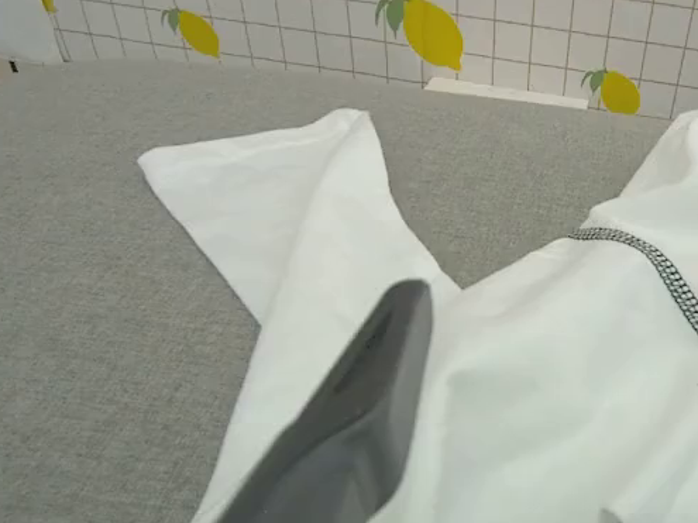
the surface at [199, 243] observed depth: 31.3 cm.
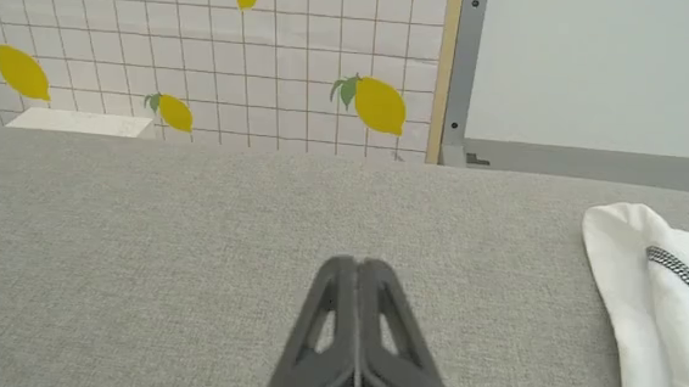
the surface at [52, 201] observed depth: 36.2 cm.
